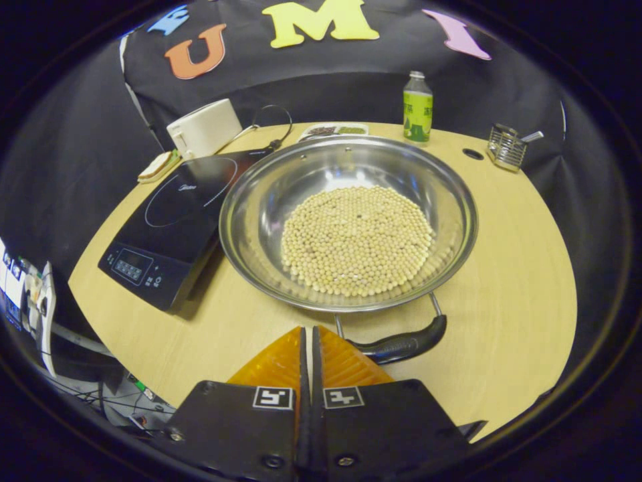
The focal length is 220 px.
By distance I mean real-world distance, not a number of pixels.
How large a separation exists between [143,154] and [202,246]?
32.83 inches

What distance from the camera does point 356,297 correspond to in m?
0.200

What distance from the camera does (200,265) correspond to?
0.737ft

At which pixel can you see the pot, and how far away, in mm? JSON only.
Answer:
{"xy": [348, 221], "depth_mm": 265}

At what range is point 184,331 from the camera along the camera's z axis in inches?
8.07

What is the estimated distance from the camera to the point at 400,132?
47.5 centimetres

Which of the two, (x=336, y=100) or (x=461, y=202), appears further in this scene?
(x=336, y=100)

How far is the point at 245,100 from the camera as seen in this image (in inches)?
23.41

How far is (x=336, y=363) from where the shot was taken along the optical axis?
0.309 ft

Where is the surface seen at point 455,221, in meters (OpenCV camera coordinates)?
(0.147, -0.024, 0.202)

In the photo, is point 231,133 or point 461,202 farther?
point 231,133

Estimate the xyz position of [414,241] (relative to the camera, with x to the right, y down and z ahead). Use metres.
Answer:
(0.110, 0.000, 0.234)

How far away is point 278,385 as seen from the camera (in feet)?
0.238

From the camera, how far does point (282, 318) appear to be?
21.0cm

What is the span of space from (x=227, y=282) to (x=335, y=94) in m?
0.699

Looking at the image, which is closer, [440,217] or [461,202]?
[461,202]

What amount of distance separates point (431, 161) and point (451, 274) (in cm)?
17.9

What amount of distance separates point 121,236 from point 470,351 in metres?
0.544
